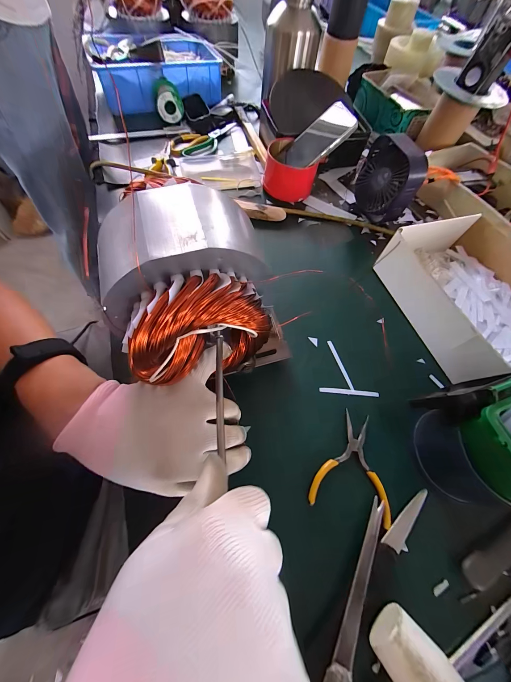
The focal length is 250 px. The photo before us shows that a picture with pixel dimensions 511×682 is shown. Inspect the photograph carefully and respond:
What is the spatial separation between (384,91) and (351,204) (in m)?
0.403

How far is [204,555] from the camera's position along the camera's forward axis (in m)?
0.110

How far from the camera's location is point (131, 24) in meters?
0.617

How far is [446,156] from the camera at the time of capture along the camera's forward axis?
21.48 inches

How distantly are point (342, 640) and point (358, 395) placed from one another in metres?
0.228

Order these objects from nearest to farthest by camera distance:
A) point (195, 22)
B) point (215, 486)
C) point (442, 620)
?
point (215, 486), point (442, 620), point (195, 22)

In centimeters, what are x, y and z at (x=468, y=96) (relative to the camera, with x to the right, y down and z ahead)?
(41.2, -47.1, 48.1)

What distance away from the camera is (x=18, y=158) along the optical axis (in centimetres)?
61.6

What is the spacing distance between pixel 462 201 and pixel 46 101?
914 mm

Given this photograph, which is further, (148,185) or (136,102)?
(136,102)

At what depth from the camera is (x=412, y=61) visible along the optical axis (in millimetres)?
690

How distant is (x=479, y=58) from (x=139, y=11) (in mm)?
748

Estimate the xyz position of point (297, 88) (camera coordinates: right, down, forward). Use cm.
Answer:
(9.7, -58.2, 57.6)

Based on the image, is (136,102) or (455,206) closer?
(455,206)

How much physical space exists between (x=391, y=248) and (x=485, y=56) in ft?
1.456

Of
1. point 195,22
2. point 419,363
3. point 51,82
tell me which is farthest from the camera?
point 195,22

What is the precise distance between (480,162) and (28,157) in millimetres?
1058

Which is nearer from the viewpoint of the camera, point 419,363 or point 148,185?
point 419,363

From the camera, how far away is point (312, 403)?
1.116 ft

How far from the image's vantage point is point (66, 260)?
0.875 metres

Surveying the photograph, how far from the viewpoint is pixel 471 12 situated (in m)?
1.030

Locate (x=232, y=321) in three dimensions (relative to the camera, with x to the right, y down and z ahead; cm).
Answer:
(-1.7, -1.4, 18.0)

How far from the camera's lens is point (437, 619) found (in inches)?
9.24
